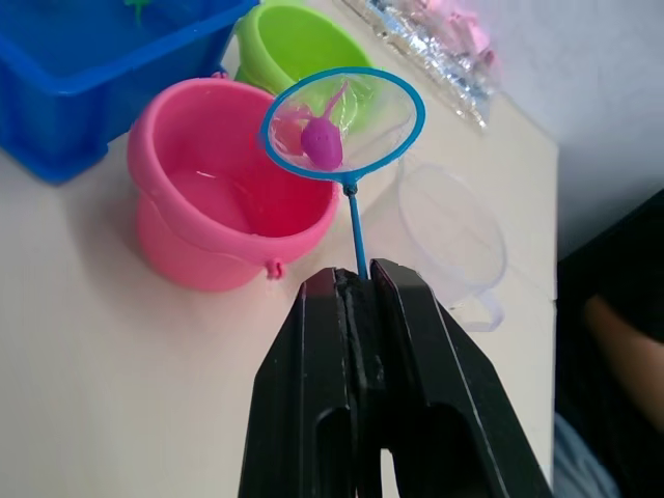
Depth to the pink fish seen at x=323, y=141, please.
about 18.9 cm

What's the extra depth of the spot at x=149, y=287 beyond the spot at x=443, y=336?
about 18.5 cm

camera distance: the spot at x=578, y=107 less than the spot at x=102, y=126? Reply YES or NO.
NO

I'm wondering how far the spot at x=102, y=126 is from the pink fish seen at x=323, y=141.
about 14.4 cm

Estimate the true distance between the spot at x=108, y=330 and the spot at x=66, y=444.
about 5.9 cm

Which of the spot at x=108, y=330 and the spot at x=66, y=444 is at the front, depth-wise?
the spot at x=66, y=444

How much distance separates the camera from the spot at x=382, y=93?
about 18.6 cm

